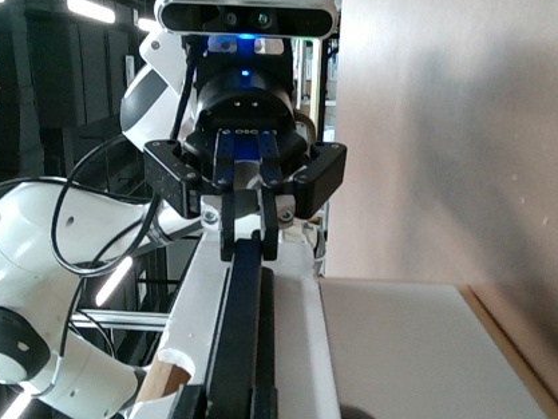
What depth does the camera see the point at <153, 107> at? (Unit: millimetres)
around 438mm
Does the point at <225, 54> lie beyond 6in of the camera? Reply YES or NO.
YES
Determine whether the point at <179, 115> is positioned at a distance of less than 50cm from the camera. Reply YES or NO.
YES
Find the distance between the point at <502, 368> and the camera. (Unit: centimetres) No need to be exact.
around 27cm
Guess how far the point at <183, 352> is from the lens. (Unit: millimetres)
around 229mm
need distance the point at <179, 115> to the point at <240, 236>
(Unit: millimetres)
around 121mm
